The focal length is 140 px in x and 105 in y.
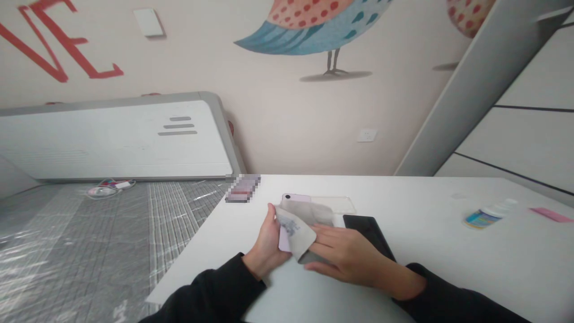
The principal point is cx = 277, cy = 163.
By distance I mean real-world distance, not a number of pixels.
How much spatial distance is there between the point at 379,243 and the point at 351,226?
2.38 inches

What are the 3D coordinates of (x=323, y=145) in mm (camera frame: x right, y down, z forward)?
(300, -155, 936)

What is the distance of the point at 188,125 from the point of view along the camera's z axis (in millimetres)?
667

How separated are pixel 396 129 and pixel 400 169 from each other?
329mm

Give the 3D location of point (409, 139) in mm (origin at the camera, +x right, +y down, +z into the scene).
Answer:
(840, -210, 911)

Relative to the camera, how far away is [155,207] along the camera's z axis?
2.275 feet

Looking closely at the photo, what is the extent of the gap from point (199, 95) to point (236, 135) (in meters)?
0.325

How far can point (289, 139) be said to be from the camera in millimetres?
920

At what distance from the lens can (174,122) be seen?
664mm

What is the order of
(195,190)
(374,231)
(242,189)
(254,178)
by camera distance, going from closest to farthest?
(374,231) → (242,189) → (254,178) → (195,190)

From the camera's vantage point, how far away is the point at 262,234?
0.256 metres

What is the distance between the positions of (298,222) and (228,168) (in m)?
0.628

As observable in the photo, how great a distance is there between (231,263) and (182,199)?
0.642 metres

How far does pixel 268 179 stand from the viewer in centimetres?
53.6

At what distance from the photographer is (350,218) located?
0.352 meters

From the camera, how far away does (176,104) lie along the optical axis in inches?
24.61

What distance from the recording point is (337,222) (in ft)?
1.141

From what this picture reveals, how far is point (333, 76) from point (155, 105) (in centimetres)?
81.6

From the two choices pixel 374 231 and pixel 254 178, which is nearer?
pixel 374 231

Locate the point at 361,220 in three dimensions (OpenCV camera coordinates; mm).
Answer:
(203, 183, 345)

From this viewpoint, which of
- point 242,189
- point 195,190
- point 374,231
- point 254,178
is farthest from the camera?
point 195,190

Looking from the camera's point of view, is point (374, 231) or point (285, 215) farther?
point (374, 231)
